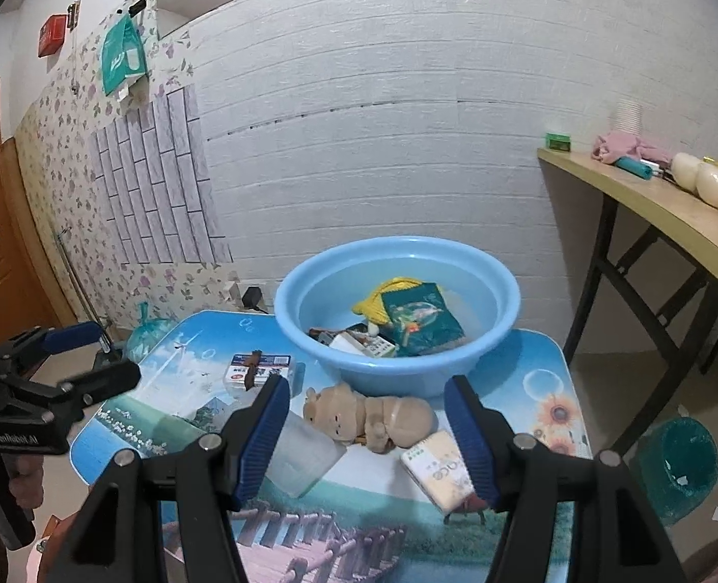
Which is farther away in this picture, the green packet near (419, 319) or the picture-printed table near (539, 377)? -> picture-printed table
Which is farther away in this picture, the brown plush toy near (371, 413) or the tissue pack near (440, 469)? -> brown plush toy
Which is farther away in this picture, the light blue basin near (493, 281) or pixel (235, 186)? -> pixel (235, 186)
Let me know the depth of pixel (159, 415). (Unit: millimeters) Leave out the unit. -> 302
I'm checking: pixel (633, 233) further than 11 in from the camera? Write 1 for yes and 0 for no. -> 1
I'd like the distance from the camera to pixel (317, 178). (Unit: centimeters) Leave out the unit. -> 76.7
